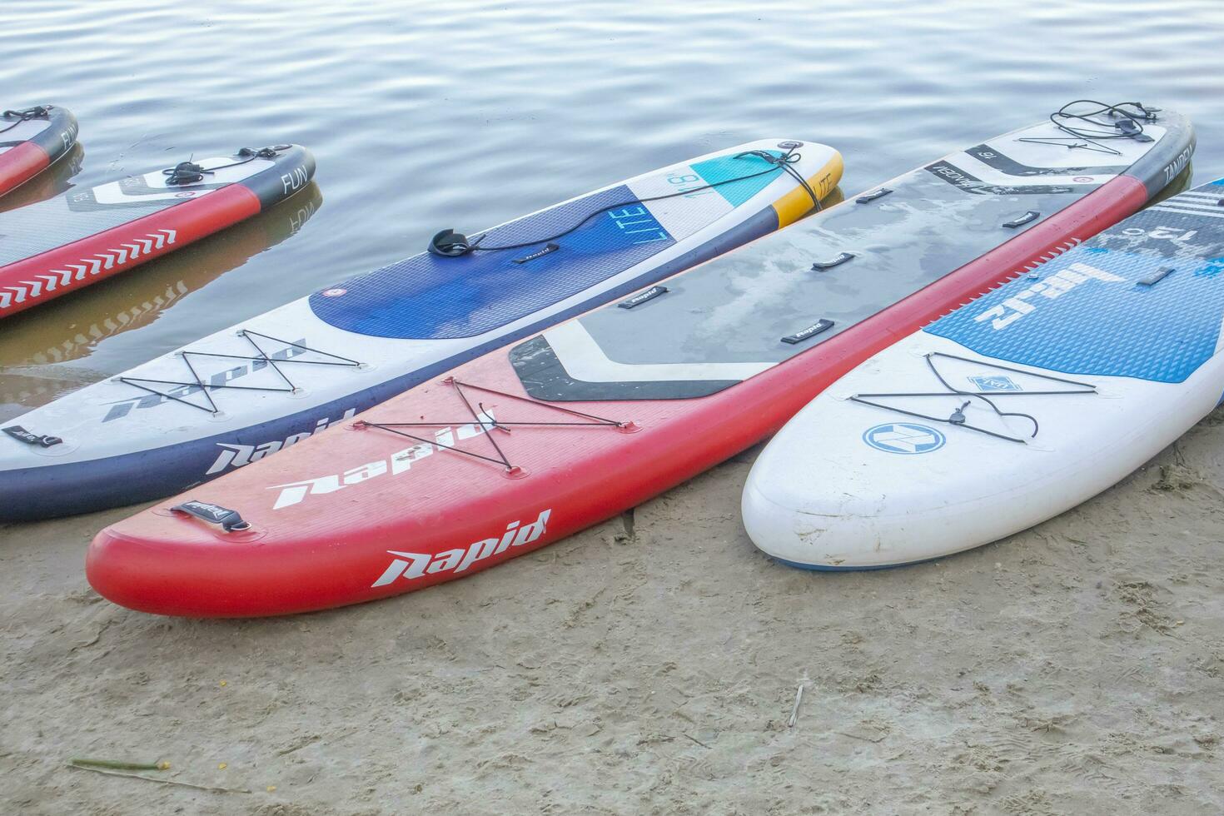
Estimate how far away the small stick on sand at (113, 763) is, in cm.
313.9
